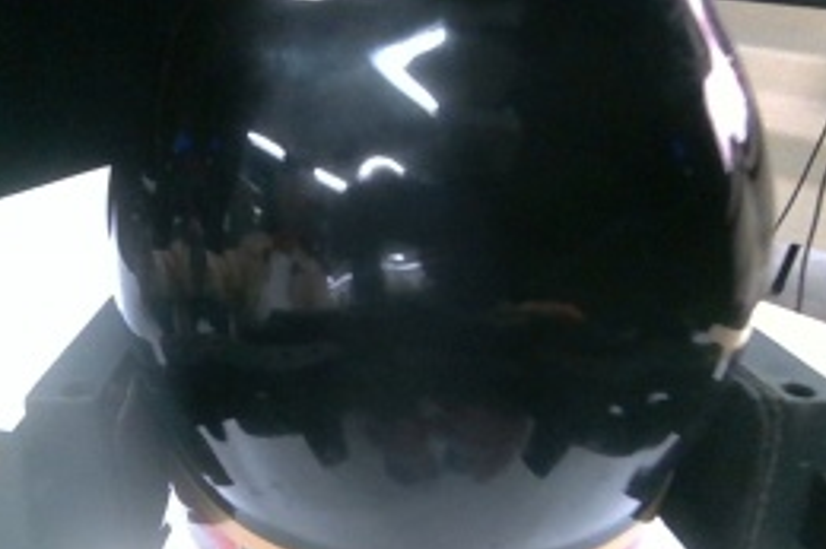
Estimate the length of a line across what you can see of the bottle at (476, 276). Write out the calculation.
Real size ≈ 5.7 cm
Endpoints: (119, 276), (760, 276)
Apparent size = 760 - 119 = 641 px
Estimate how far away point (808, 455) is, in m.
0.070
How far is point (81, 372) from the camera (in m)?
0.075
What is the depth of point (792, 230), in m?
1.253
